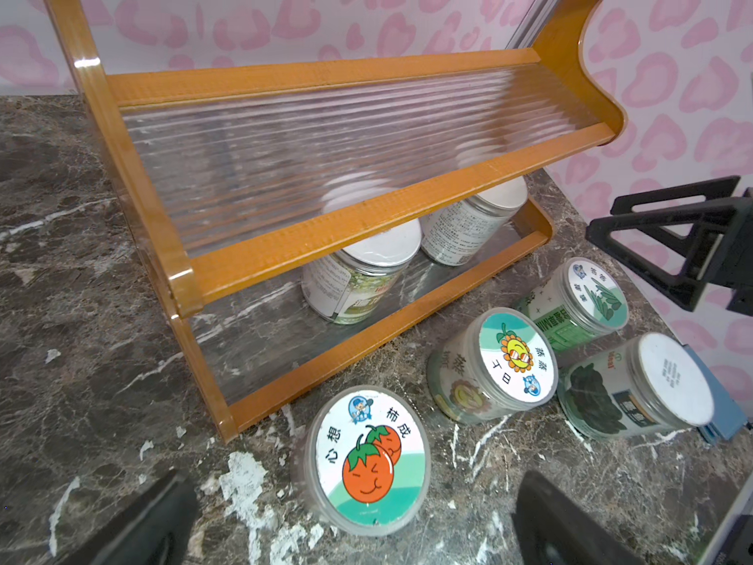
What does the tomato-lid jar at pixel [361, 457] measure across? (in millimeters)

approximately 84 mm

I'm curious how long the sunflower jar at pixel [490, 372] is. (in millimeters)

approximately 116 mm

Distance between the tomato-lid jar at pixel [361, 457] and the leaf-sticker jar at pixel [577, 307] please
(in millimeters)

approximately 277 mm

Work out how far the tomato-lid jar at pixel [361, 457] is from the camera's viewpoint. (in millimeters)

approximately 212 mm

